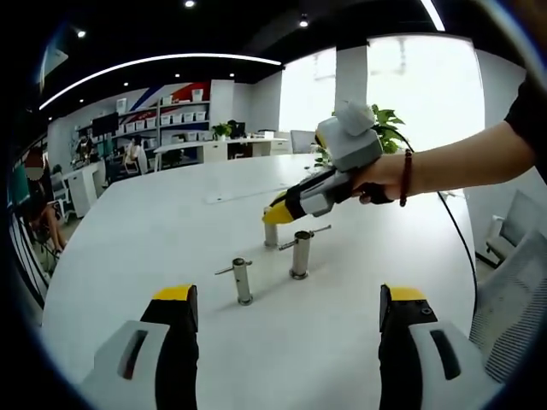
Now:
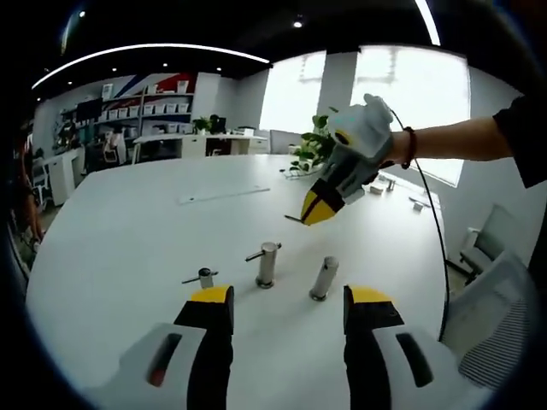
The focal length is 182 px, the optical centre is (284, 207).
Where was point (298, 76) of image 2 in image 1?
[312, 75]
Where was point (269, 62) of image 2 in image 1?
[281, 64]
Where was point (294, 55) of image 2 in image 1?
[305, 55]
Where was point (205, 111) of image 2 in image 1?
[223, 117]
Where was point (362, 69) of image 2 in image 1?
[374, 62]
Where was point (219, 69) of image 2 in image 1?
[232, 75]
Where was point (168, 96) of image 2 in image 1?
[185, 106]
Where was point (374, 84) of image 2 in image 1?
[387, 76]
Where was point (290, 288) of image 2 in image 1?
[324, 278]
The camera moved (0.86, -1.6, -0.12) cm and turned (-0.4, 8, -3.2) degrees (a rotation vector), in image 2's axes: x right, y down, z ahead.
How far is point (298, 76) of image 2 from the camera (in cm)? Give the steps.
In image 1: (312, 75)
Lens distortion: too large to triangulate
Estimated depth: about 298.2 cm
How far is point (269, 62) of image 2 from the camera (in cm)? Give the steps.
In image 1: (281, 64)
Lens distortion: too large to triangulate
Estimated depth: about 340.5 cm
